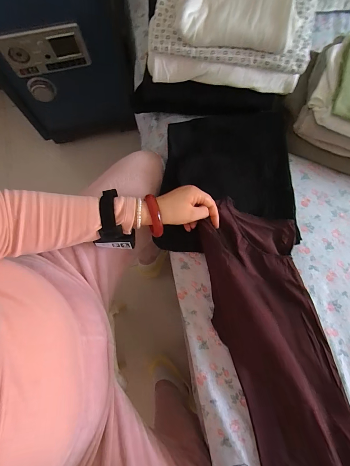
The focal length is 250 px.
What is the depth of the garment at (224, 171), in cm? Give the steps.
Edge pixels: (153, 239), (301, 239)
Real size ≈ 28.5 cm
Size in the image = 301 - 153 = 148 px
Depth = focal length × real size / size in the image = 250 × 28.5 / 148 = 48.1 cm
